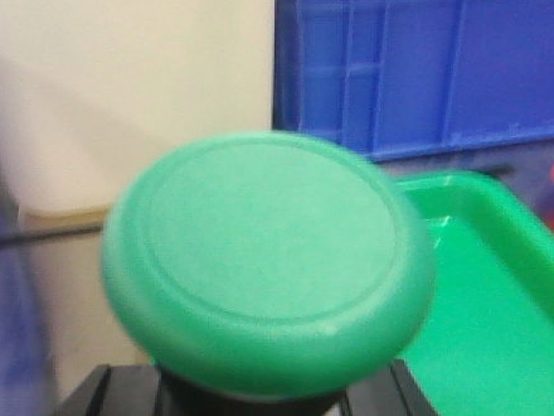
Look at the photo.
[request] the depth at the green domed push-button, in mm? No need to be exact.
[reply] 71 millimetres.
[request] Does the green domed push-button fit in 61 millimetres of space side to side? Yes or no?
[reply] Yes.
